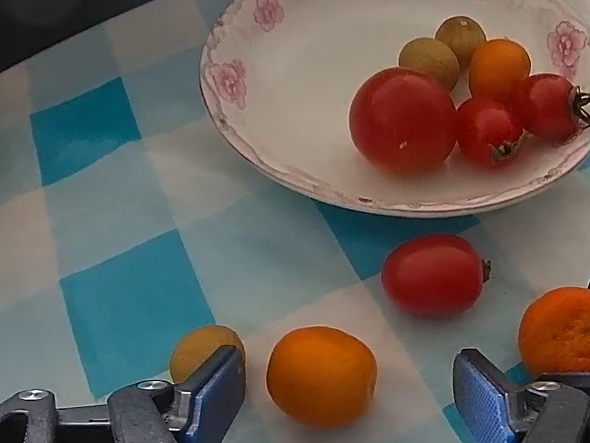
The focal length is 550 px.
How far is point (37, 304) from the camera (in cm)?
20.2
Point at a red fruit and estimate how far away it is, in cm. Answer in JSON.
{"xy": [400, 112], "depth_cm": 20.0}
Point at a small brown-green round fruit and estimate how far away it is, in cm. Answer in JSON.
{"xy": [429, 56], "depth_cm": 23.4}
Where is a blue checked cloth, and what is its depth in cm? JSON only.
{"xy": [118, 229], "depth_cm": 22.3}
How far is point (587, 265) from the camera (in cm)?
21.1
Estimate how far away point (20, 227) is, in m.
0.223
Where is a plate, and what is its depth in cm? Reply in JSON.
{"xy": [290, 53], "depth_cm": 26.4}
